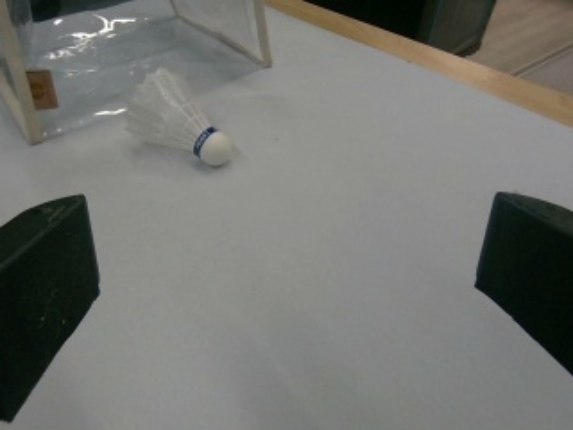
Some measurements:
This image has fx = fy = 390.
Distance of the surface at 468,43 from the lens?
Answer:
The surface at 468,43 sits about 1.908 metres away.
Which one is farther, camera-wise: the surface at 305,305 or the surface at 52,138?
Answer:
That's the surface at 52,138.
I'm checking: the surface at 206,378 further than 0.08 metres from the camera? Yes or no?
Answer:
Yes
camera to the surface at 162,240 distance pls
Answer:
0.244 metres.
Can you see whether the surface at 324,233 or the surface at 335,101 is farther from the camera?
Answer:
The more distant is the surface at 335,101.
